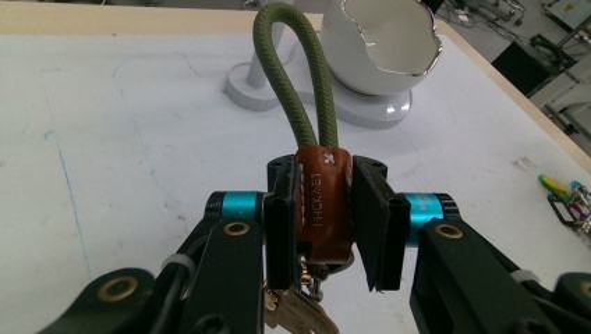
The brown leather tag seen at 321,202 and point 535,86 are 2.16 m apart.
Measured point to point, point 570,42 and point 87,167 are 4.18 m apart.
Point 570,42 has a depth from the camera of 2.98 m.
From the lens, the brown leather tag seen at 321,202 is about 0.09 m away.
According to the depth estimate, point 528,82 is 1.73 m from the camera.
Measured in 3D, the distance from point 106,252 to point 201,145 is 0.11 m.
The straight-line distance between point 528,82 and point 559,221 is 1.78 m.
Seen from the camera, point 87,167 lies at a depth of 0.22 m.
